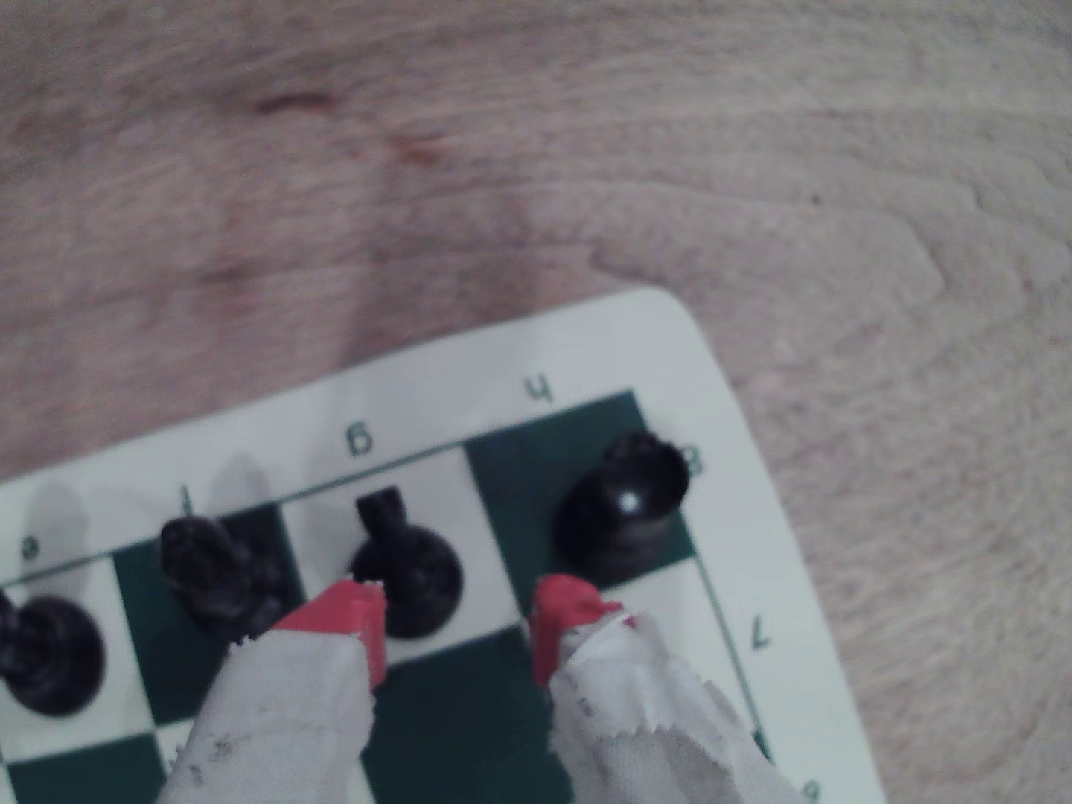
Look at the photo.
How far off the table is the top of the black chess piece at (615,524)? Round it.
0.04 m
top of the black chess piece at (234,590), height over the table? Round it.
0.04 m
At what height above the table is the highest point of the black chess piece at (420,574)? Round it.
0.04 m
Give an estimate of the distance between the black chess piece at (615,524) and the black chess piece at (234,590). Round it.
0.07 m
